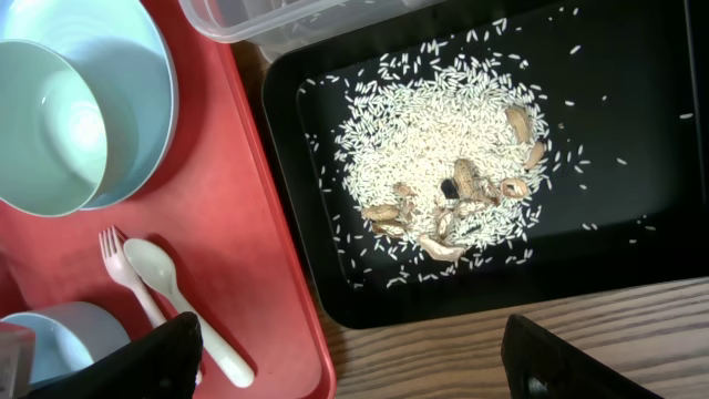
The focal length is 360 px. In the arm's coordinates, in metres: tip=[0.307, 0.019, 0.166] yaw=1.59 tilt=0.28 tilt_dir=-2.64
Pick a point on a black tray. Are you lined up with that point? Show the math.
Black tray: at (634, 65)
Spot straight below the gripper: (384, 206)
Error right in the picture ≈ 0.154 m
Error up in the picture ≈ 0.093 m
Picture right, in the arm's axes = (cos(yaw), sin(yaw)) = (cos(1.59), sin(1.59)) = (-0.019, 1.000)
Picture up, in the arm's axes = (-sin(yaw), cos(yaw)) = (-1.000, -0.019)
Move = error right × picture right + error up × picture up = 0.154 × (-0.019, 1.000) + 0.093 × (-1.000, -0.019) = (-0.096, 0.152) m
New position = tip + move = (0.307, 0.019) + (-0.096, 0.152) = (0.211, 0.171) m
Distance to move = √((-0.096)² + 0.152²) = 0.180 m
Lined up (within 0.02 m)? 0.180 ≥ 0.02, so no
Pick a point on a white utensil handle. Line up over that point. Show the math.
White utensil handle: at (233, 365)
Spot straight below the gripper: (384, 206)
Error right in the picture ≈ -0.125 m
Error up in the picture ≈ -0.142 m
Picture right, in the arm's axes = (cos(yaw), sin(yaw)) = (cos(1.59), sin(1.59)) = (-0.019, 1.000)
Picture up, in the arm's axes = (-sin(yaw), cos(yaw)) = (-1.000, -0.019)
Move = error right × picture right + error up × picture up = -0.125 × (-0.019, 1.000) + (-0.142) × (-1.000, -0.019) = (0.144, -0.122) m
New position = tip + move = (0.307, 0.019) + (0.144, -0.122) = (0.451, -0.103) m
Distance to move = √(0.144² + (-0.122)²) = 0.189 m
Lined up before moving (within 0.02 m)? 0.189 ≥ 0.02, so no
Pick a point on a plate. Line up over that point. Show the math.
Plate: at (102, 32)
Spot straight below the gripper: (384, 206)
Error right in the picture ≈ -0.215 m
Error up in the picture ≈ 0.127 m
Picture right, in the arm's axes = (cos(yaw), sin(yaw)) = (cos(1.59), sin(1.59)) = (-0.019, 1.000)
Picture up, in the arm's axes = (-sin(yaw), cos(yaw)) = (-1.000, -0.019)
Move = error right × picture right + error up × picture up = -0.215 × (-0.019, 1.000) + 0.127 × (-1.000, -0.019) = (-0.123, -0.217) m
New position = tip + move = (0.307, 0.019) + (-0.123, -0.217) = (0.184, -0.198) m
Distance to move = √((-0.123)² + (-0.217)²) = 0.249 m
Lined up before moving (within 0.02 m)? 0.249 ≥ 0.02, so no
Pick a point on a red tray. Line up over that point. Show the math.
Red tray: at (205, 210)
Spot straight below the gripper: (384, 206)
Error right in the picture ≈ -0.143 m
Error up in the picture ≈ -0.009 m
Picture right, in the arm's axes = (cos(yaw), sin(yaw)) = (cos(1.59), sin(1.59)) = (-0.019, 1.000)
Picture up, in the arm's axes = (-sin(yaw), cos(yaw)) = (-1.000, -0.019)
Move = error right × picture right + error up × picture up = -0.143 × (-0.019, 1.000) + (-0.009) × (-1.000, -0.019) = (0.012, -0.143) m
New position = tip + move = (0.307, 0.019) + (0.012, -0.143) = (0.319, -0.124) m
Distance to move = √(0.012² + (-0.143)²) = 0.144 m
Lined up before moving (within 0.02 m)? 0.144 ≥ 0.02, so no
